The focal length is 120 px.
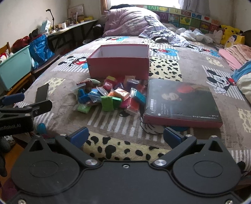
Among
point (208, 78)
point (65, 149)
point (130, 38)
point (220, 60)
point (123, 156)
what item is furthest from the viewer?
point (130, 38)

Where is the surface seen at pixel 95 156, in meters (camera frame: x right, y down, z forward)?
(-0.084, 0.154, 0.292)

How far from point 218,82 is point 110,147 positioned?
630 mm

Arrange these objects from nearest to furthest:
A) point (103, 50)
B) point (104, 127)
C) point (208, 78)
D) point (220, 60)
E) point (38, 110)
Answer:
point (38, 110) < point (104, 127) < point (208, 78) < point (103, 50) < point (220, 60)

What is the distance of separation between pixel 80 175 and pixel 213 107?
0.442 m

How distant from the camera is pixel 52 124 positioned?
1.167 feet

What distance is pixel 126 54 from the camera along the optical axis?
630mm

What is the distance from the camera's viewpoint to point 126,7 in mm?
1191

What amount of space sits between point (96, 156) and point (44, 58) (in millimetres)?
1340

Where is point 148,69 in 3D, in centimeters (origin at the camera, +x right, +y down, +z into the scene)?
(9.3, -13.5, 46.9)

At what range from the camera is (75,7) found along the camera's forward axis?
4.931ft

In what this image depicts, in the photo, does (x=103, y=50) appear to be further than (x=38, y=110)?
Yes

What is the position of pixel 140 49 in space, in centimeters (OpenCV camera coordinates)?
(8.2, -28.6, 59.7)

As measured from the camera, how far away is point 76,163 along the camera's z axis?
52mm

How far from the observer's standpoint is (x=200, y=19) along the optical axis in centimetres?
115.0

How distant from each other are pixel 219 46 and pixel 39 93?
6.295ft

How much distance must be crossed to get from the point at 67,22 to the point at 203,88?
219.8 centimetres

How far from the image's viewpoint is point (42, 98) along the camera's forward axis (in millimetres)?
439

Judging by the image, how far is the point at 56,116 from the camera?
37.9 cm

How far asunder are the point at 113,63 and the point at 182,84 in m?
0.296

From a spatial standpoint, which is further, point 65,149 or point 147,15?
point 147,15

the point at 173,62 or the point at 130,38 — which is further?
the point at 130,38

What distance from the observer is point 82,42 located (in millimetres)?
1871
